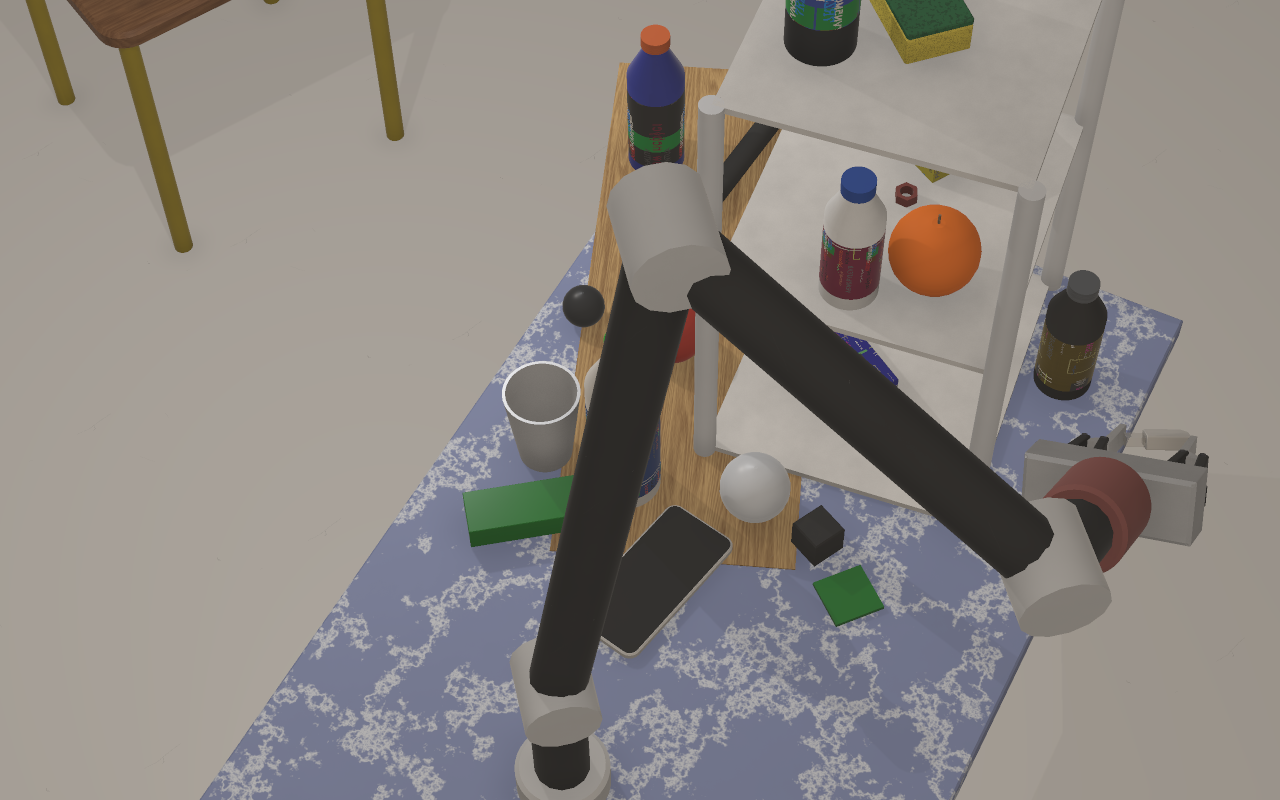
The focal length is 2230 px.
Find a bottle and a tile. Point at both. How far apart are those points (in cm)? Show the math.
Bottle: pixel (655, 102), depth ~ 228.1 cm
Tile: pixel (848, 595), depth ~ 206.5 cm
Gap in the image plane ~ 51.6 cm
Depth gap = 228.1 - 206.5 = 21.6 cm
Total distance = sqrt(gap in the image plane**2 + depth gap**2) = sqrt(51.6**2 + 21.6**2) = 55.9 cm
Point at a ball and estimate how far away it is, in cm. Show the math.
Location: (755, 487)
Edges: (755, 452), (755, 522)
Apparent span = 522 - 452 = 70 px
Actual span ~ 6.5 cm
Depth = focal length * actual span / apparent span = 2230 * 6.5 / 70 = 207.1 cm
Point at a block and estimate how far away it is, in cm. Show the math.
Location: (516, 510)
Edges: (517, 484), (526, 537)
Apparent span = sqrt((526 - 517)**2 + (537 - 484)**2) = 54 px
Actual span ~ 5.1 cm
Depth = focal length * actual span / apparent span = 2230 * 5.1 / 54 = 210.6 cm
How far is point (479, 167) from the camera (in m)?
3.470
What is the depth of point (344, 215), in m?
3.415
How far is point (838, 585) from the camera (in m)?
2.071
